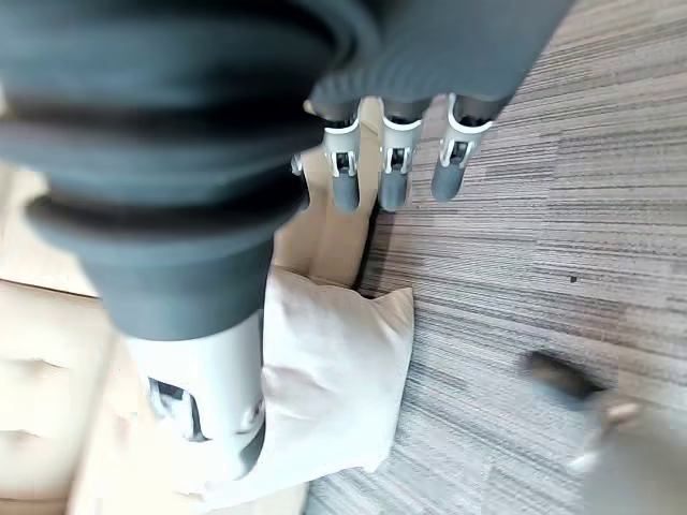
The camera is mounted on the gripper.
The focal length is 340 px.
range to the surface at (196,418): 2.6 inches
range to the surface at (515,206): 26.3 inches
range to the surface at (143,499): 26.0 inches
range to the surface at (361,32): 2.5 inches
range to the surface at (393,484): 28.8 inches
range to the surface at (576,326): 22.3 inches
